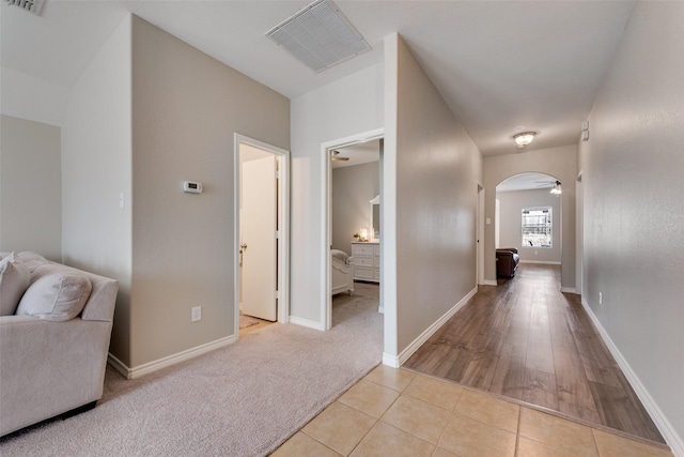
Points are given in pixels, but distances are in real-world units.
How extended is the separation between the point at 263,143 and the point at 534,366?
126 inches

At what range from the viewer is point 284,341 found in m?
2.76

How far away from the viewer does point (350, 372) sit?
2.16 m

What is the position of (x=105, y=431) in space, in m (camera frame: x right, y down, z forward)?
(-1.26, 1.08, 1.53)

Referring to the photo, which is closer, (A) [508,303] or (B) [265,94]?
(B) [265,94]

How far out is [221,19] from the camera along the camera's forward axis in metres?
2.14

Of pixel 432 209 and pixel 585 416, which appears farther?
pixel 432 209

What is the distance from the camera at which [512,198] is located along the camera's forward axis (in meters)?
10.4

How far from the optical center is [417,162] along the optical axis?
263 centimetres

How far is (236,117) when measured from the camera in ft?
9.12

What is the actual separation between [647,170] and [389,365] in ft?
7.14

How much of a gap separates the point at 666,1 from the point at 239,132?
3.03 m

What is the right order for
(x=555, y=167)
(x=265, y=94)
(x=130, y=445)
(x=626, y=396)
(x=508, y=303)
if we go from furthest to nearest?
(x=555, y=167)
(x=508, y=303)
(x=265, y=94)
(x=626, y=396)
(x=130, y=445)

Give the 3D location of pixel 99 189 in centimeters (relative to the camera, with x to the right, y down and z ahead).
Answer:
(-207, -33, 245)

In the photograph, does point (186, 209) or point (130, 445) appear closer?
point (130, 445)

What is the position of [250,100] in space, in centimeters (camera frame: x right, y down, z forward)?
(-93, -131, 293)

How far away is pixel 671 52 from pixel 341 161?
5.24m

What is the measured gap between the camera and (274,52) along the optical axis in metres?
2.52

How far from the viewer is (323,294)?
3090 mm

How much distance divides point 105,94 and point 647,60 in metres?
3.95

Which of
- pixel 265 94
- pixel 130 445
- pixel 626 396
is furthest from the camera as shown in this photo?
pixel 265 94

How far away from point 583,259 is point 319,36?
179 inches

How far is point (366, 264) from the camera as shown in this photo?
6.01 metres
